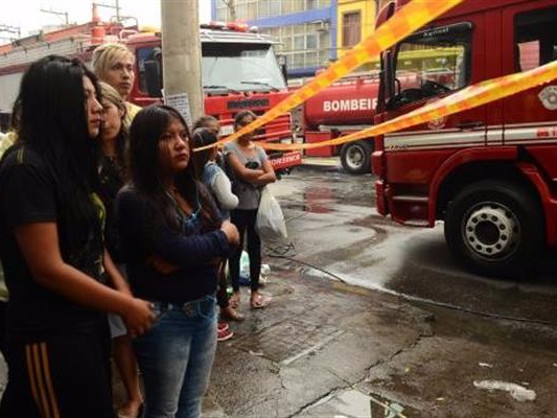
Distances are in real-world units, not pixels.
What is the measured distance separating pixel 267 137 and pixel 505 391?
6934 mm

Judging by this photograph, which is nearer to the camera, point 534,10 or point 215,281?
point 215,281

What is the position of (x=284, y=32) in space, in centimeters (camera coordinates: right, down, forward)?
(41, -1136, 3670)

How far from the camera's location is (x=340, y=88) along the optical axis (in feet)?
51.3

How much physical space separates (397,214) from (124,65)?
13.3ft

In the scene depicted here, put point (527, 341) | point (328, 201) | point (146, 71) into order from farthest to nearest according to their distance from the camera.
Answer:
1. point (328, 201)
2. point (146, 71)
3. point (527, 341)

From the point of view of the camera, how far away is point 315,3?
3490 centimetres

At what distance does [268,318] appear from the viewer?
470 centimetres

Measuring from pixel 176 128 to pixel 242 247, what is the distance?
3.55 metres

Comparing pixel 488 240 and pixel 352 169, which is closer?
pixel 488 240

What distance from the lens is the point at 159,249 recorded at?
81.5 inches

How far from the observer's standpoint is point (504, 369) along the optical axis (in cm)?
372

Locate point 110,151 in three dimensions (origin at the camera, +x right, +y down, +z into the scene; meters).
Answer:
(-0.85, -0.29, 2.91)

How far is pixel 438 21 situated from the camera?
19.2 feet

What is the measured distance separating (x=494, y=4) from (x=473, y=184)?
1755 mm

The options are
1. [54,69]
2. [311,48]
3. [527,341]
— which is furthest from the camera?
[311,48]

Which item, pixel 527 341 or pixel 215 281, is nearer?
pixel 215 281

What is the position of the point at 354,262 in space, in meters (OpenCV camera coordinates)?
(0.88, 0.62, 6.50)

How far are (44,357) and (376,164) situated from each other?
5286mm

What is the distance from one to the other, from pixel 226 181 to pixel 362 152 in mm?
11706

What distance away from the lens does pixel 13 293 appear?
5.85 feet

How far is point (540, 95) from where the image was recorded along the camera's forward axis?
5123 millimetres

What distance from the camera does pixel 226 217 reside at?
12.0 feet
